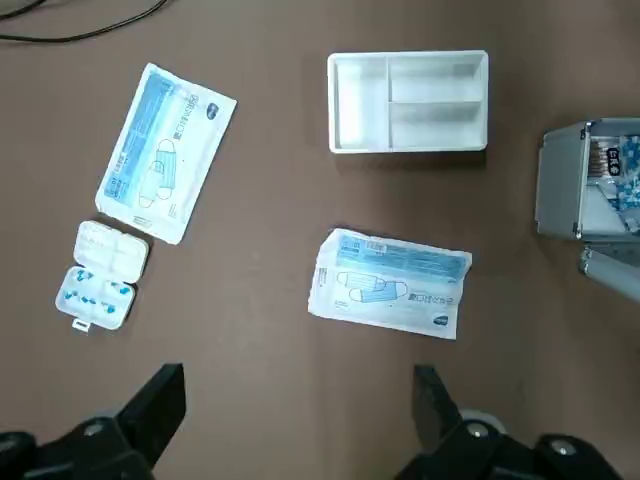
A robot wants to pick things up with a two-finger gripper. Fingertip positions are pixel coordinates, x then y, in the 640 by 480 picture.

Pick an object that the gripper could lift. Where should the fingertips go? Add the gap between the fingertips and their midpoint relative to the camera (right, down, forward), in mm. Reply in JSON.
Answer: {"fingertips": [[405, 51], [405, 73]], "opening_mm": 33, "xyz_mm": [127, -280, 588]}

